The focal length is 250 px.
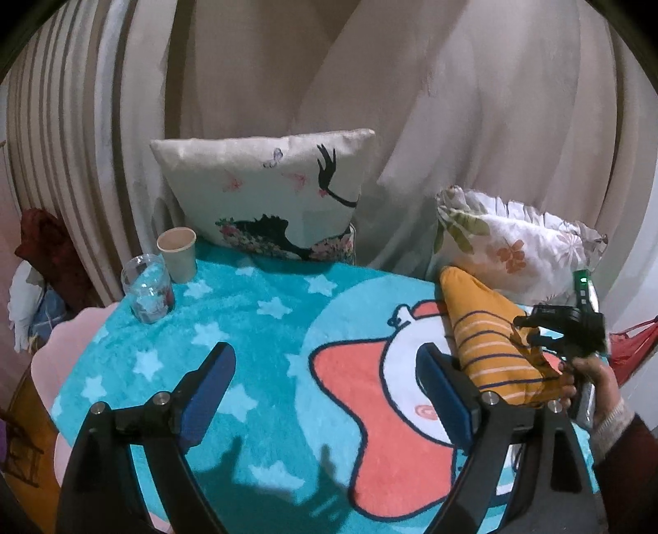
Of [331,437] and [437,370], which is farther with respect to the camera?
[331,437]

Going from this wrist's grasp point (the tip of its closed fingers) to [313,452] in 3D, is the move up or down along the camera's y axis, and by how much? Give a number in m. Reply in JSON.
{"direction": "down", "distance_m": 0.173}

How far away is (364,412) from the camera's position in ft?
0.947

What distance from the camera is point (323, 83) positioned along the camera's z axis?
12.72 inches

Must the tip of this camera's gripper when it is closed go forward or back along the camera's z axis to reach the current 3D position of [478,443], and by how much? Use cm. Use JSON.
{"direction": "back", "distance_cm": 7.8}

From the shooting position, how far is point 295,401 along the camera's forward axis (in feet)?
0.959

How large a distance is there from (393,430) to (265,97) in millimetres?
542

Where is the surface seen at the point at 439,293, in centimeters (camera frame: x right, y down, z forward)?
(22.8, 3.8, 47.2)

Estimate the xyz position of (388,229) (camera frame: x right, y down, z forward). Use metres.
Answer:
(0.127, -0.093, 0.500)

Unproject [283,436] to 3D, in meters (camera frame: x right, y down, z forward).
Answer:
(-0.052, 0.192, 0.255)

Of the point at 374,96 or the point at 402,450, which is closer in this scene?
the point at 402,450

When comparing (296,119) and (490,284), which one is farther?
(490,284)

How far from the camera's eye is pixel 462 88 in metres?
0.288

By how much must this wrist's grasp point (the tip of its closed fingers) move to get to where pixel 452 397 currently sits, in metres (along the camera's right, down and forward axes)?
(0.046, 0.010, -0.054)

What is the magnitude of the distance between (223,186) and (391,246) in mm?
352

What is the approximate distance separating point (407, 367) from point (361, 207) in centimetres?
30.5

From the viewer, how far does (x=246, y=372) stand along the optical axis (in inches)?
12.34

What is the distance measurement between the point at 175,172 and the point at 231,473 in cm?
44.2

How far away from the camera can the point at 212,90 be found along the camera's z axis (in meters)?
0.336

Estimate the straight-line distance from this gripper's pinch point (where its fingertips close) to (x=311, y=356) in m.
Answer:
0.232

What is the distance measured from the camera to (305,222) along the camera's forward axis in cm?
39.8

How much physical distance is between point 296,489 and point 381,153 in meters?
0.503

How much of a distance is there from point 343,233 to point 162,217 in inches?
15.49

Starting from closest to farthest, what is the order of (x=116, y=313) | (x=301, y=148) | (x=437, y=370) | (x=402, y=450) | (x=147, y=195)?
(x=437, y=370) < (x=402, y=450) < (x=301, y=148) < (x=116, y=313) < (x=147, y=195)

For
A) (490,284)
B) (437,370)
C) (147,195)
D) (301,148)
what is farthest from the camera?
(490,284)

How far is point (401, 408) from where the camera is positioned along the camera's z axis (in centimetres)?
29.3

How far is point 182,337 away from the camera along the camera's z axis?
1.100ft
